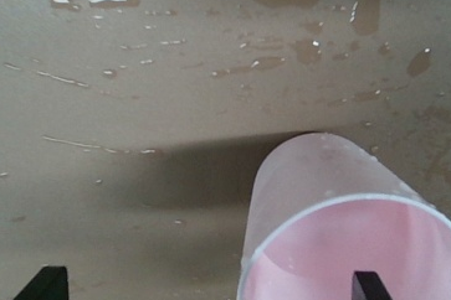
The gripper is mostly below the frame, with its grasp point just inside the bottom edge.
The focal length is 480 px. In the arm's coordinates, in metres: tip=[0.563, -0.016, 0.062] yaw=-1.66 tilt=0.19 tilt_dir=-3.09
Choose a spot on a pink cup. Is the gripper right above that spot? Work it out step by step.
Pink cup: pixel (318, 288)
Spot straight below the gripper: (215, 204)
Error right in the picture: about 0.044 m
Error up in the picture: about -0.023 m
Picture right, in the arm's axes = (cos(yaw), sin(yaw)) = (cos(-1.66), sin(-1.66)) = (-0.089, -0.996)
Picture up, in the arm's axes = (-sin(yaw), cos(yaw)) = (0.996, -0.089)
Move = error right * picture right + error up * picture up = 0.044 * (-0.089, -0.996) + (-0.023) * (0.996, -0.089) = (-0.027, -0.042) m
New position = tip + move = (0.563, -0.016) + (-0.027, -0.042) = (0.536, -0.058) m
Distance to move = sqrt((-0.027)^2 + (-0.042)^2) = 0.050 m
Lined up (within 0.02 m)? 0.050 >= 0.02, so no
